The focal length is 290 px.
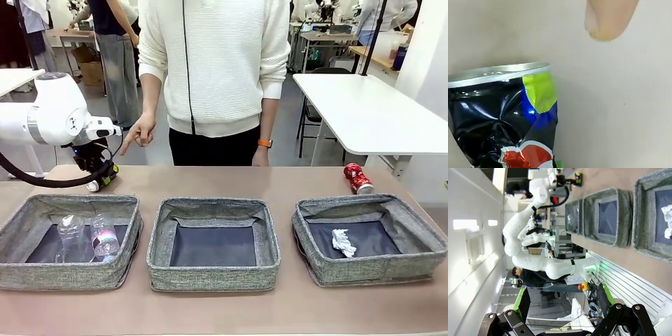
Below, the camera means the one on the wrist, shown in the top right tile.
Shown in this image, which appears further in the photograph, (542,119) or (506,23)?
(506,23)

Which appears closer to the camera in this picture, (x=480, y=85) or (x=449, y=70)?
(x=480, y=85)

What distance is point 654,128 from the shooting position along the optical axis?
0.552 feet

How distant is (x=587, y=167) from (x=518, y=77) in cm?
8.5

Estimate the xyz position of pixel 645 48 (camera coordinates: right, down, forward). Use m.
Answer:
(0.048, -0.020, 0.160)

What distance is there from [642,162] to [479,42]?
119 mm

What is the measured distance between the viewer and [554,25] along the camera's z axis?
154mm

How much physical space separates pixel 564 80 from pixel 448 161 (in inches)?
3.29

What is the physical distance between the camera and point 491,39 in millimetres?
153

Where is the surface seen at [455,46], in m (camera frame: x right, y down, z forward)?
(-0.056, -0.021, 0.151)

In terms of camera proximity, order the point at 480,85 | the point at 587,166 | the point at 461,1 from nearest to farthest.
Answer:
the point at 480,85 → the point at 461,1 → the point at 587,166

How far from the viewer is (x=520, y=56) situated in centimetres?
15.5

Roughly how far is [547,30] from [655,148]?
9.4 centimetres

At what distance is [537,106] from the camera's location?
0.371ft

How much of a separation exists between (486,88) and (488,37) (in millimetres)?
53

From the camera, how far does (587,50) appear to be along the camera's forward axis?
158 mm

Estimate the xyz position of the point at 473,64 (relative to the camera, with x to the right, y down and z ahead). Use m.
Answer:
(-0.046, -0.011, 0.153)

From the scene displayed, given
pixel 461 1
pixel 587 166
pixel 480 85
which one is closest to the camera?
pixel 480 85

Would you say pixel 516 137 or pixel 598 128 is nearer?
pixel 516 137

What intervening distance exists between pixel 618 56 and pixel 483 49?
73mm

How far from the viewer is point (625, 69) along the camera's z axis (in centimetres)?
16.1

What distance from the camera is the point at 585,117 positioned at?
6.43 inches

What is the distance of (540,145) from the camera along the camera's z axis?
11.8cm
